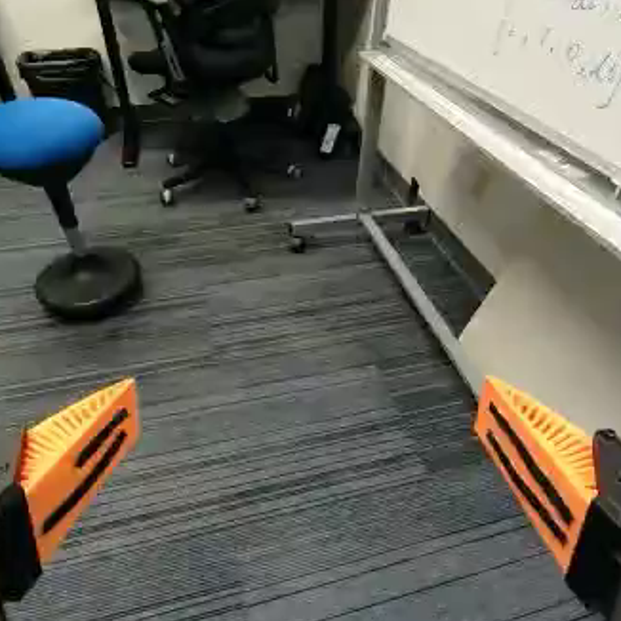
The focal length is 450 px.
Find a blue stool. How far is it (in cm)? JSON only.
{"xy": [37, 143], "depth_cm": 105.4}
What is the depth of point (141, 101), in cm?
262.7
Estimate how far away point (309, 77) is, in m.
2.556
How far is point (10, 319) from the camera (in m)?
1.418
